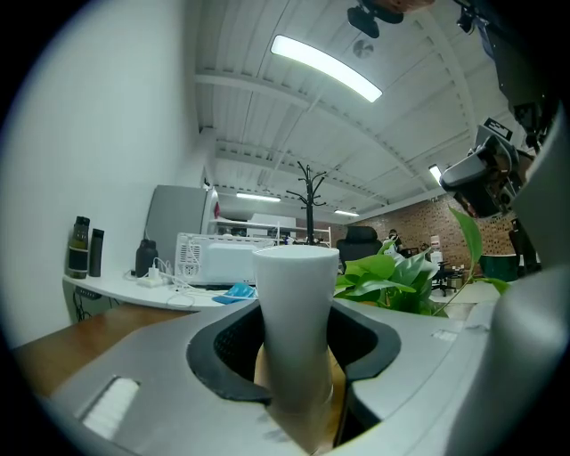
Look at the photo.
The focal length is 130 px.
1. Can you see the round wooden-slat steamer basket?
no
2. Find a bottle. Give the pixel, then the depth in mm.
x=297, y=312, 74 millimetres
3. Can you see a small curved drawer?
no
